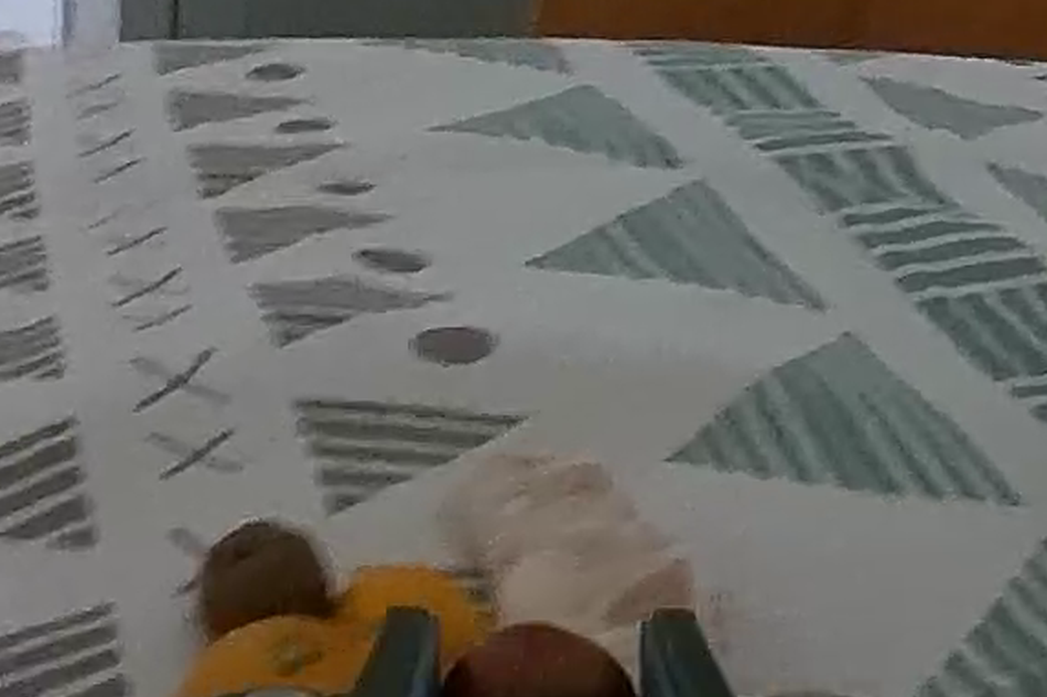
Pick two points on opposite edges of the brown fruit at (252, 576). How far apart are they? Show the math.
True size ≈ 2.4 cm
Opposite edges: (192, 590), (326, 560)
Apparent size = sqrt((326 - 192)^2 + (590 - 560)^2) = 137 px
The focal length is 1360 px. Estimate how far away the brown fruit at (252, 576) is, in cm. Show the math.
Depth = focal length * true size / apparent size = 1360 * 2.4 / 137 = 23.8 cm
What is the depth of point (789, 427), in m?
0.310
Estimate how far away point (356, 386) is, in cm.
29.6
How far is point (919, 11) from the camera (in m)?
0.833
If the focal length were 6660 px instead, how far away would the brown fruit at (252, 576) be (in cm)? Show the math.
Depth = focal length * true size / apparent size = 6660 * 2.4 / 137 = 116.7 cm
